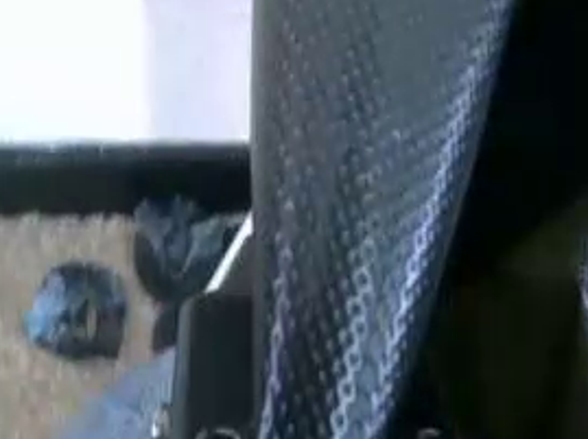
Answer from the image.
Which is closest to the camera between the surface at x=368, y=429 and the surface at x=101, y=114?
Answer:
The surface at x=368, y=429.
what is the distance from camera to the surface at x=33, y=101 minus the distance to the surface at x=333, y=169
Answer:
12.6 inches.
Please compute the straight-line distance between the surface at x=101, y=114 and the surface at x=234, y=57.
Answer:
3.4 inches.
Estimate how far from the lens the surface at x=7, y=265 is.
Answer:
17.7 inches.
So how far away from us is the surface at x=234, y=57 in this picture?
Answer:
16.4 inches.
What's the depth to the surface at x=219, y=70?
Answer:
16.6 inches.
